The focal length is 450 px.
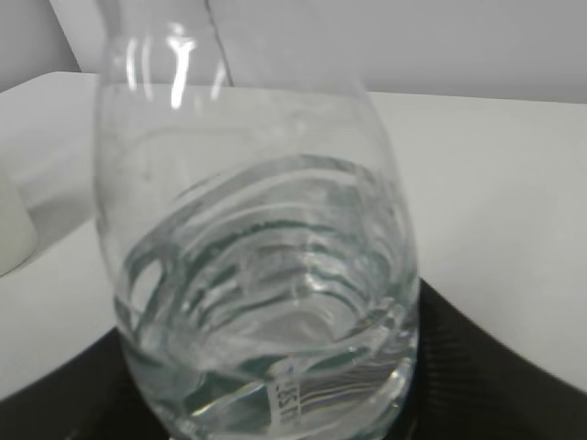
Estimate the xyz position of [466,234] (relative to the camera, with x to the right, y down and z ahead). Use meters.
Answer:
(0.088, 0.016, 0.232)

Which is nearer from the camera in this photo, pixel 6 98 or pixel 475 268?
pixel 475 268

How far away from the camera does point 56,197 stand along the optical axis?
0.370 meters

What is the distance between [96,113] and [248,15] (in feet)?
0.686

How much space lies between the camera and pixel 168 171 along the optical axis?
365 millimetres

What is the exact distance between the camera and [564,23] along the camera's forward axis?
0.312 metres

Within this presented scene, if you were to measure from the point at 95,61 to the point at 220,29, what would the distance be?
0.324m

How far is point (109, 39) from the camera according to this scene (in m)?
0.644

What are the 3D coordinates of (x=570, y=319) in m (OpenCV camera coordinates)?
(0.109, 0.046, 0.180)

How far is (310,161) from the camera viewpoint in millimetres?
336

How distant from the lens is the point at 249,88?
0.483 m

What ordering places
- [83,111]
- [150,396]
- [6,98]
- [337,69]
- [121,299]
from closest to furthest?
[150,396], [121,299], [337,69], [83,111], [6,98]

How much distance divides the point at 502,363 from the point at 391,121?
0.962 ft

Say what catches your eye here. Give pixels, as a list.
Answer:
- bottle [266, 257]

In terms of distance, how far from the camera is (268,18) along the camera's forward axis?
0.463 metres

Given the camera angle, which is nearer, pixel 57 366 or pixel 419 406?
pixel 419 406

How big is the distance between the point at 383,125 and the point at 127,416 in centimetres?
30.6

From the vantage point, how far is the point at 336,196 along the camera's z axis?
29.5cm
